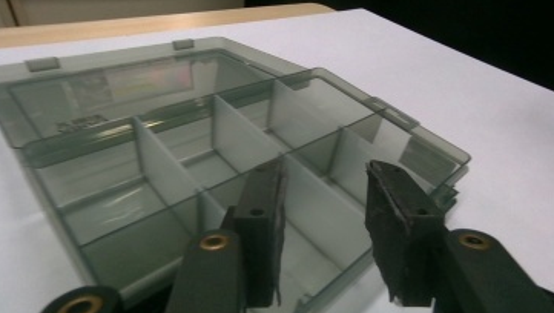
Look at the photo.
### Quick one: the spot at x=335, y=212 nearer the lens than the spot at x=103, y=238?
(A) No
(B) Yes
A

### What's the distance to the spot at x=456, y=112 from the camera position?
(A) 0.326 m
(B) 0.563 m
A

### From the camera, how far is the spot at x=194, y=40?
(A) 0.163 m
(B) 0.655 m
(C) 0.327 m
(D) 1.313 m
C

